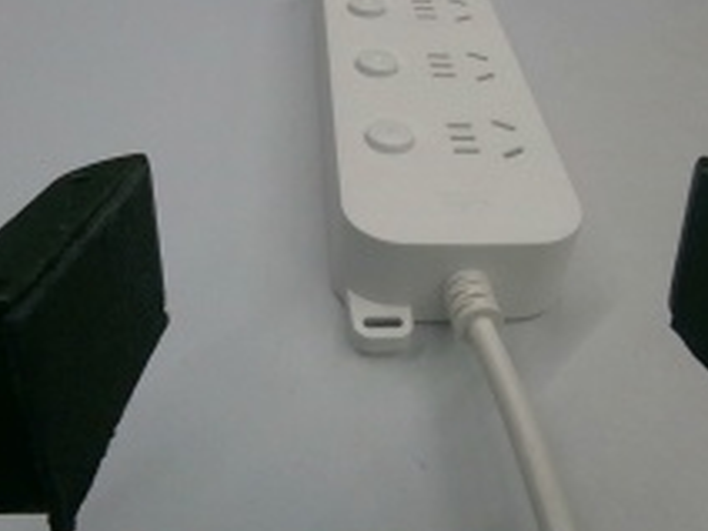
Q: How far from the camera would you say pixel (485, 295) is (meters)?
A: 0.188 m
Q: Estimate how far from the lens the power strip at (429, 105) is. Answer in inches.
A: 9.2 in
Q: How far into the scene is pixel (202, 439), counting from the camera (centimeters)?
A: 17.9 cm
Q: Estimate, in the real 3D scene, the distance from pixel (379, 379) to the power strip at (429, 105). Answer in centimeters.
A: 9.2 cm
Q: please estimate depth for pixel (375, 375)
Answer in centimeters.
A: 19.5 cm
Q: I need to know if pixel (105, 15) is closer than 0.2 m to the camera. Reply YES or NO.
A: NO
